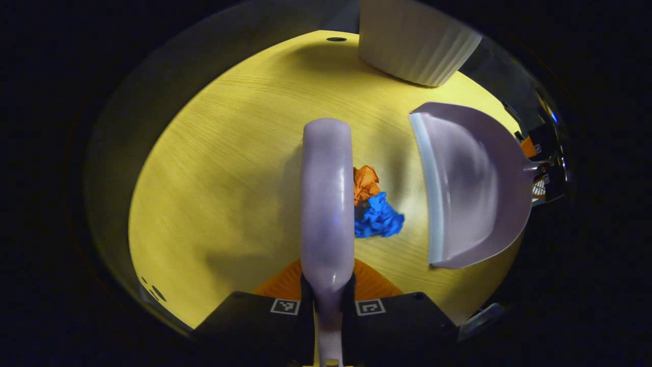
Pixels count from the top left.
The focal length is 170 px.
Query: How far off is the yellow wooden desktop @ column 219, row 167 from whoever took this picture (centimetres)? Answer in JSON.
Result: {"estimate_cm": 16.1}
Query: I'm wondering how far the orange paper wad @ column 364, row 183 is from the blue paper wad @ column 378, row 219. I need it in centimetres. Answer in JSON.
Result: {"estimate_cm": 3.8}
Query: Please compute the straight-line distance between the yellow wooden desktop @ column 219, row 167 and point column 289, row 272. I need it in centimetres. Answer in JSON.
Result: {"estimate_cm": 14.8}
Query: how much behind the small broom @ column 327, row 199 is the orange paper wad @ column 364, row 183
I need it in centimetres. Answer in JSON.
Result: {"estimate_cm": 2.4}
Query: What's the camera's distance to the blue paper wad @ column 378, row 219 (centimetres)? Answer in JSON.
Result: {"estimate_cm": 13.3}
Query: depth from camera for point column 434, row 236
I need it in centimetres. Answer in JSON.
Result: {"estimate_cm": 14.1}
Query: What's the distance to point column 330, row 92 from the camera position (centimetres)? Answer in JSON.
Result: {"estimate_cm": 18.4}
